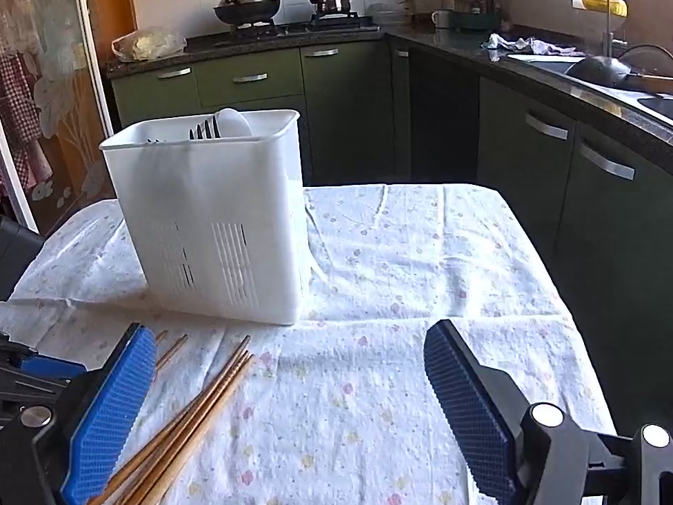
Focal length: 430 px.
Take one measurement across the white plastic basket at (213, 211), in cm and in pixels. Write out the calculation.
Actual span ~ 16.3 cm
Edge pixels: (198, 116), (213, 315)
Span in the image = sqrt((213 - 198)**2 + (315 - 116)**2) = 200 px
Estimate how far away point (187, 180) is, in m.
0.28
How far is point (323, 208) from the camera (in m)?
0.50
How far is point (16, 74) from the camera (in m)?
1.09
